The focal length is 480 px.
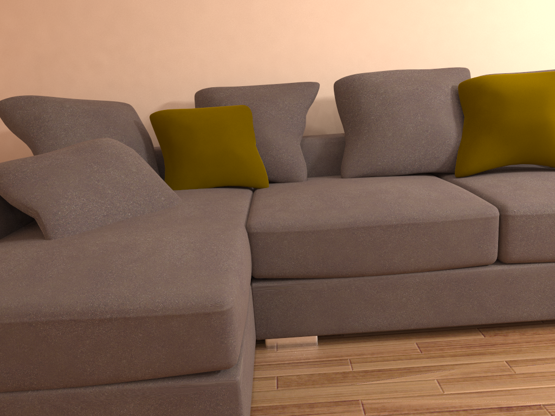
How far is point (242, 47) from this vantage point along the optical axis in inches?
122

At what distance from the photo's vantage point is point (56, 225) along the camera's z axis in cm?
172

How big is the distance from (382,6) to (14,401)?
9.34ft

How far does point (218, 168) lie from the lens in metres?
2.50

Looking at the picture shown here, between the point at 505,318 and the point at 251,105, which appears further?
the point at 251,105

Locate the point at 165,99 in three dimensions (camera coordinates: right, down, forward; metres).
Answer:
(-0.74, -0.71, 3.16)

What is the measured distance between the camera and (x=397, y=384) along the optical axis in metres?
1.71

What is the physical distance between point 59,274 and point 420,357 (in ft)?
4.37

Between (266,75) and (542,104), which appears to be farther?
(266,75)

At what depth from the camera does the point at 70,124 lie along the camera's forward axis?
2371 millimetres

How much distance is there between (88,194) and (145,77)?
1.51 meters

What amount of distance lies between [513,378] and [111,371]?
4.44 feet

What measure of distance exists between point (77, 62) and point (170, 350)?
2.47 meters

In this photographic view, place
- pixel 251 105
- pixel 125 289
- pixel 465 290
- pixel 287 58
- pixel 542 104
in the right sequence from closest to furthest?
pixel 125 289, pixel 465 290, pixel 542 104, pixel 251 105, pixel 287 58

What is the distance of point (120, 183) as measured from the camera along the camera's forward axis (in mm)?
1969

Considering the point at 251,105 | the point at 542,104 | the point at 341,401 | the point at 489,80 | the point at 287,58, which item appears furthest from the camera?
the point at 287,58

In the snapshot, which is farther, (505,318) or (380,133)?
(380,133)

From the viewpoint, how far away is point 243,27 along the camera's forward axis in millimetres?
3058

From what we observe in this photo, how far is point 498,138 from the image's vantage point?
2329 mm

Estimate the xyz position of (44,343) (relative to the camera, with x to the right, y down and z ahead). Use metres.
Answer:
(-0.61, 0.36, 1.26)

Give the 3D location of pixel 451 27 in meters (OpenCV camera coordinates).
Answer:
(1.11, -1.15, 3.07)

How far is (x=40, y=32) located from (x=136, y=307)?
254 cm

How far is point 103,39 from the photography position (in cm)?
307
